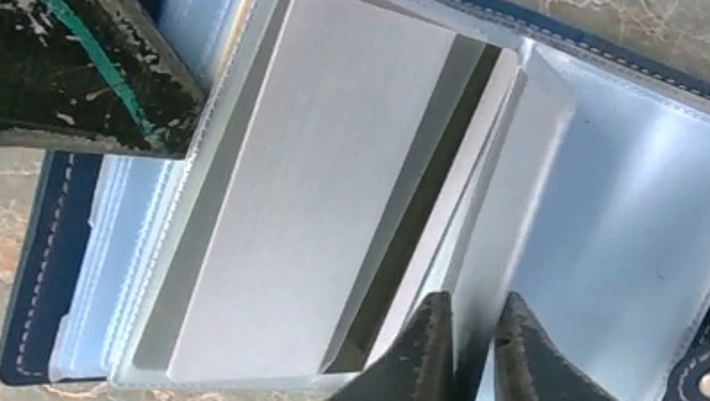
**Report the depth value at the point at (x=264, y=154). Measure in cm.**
I'd estimate 14.3 centimetres.

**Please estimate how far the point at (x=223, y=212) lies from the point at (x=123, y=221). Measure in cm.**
1.8 centimetres

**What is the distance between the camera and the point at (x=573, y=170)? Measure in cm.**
Depth: 16.4 centimetres.

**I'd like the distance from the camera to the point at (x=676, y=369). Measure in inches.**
The camera is 6.2 inches from the point at (x=676, y=369).

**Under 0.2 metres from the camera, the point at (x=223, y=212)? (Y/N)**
Y

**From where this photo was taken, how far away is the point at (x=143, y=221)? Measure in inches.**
About 5.7 inches from the camera.

